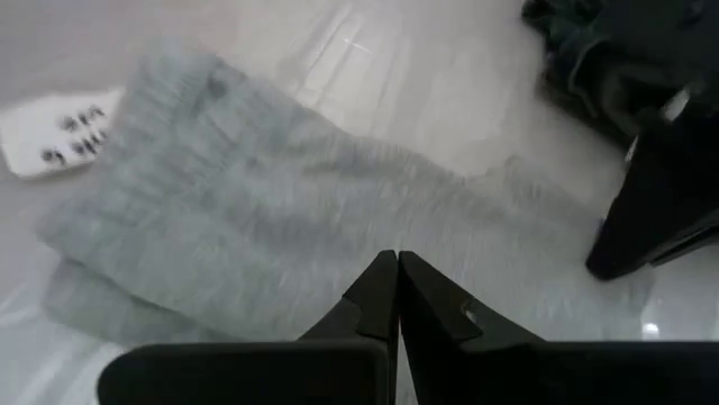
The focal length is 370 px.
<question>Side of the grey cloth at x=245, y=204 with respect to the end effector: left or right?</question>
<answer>That's left.</answer>
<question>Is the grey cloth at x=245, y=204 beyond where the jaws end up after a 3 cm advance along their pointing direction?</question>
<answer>yep</answer>
